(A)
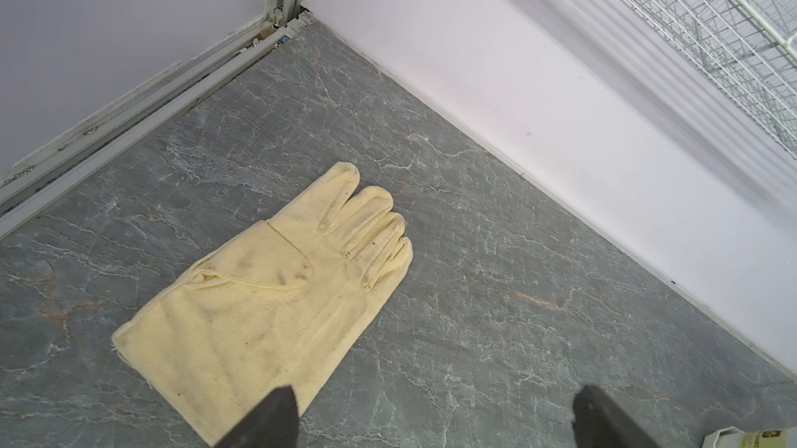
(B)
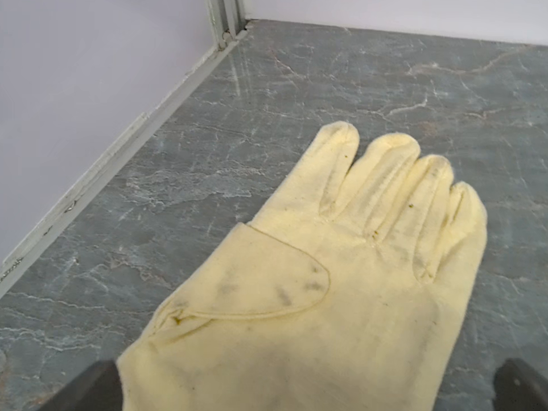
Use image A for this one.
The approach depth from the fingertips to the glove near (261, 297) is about 0.16 m.
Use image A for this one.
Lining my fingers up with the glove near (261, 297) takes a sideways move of 0.14 m to the left.
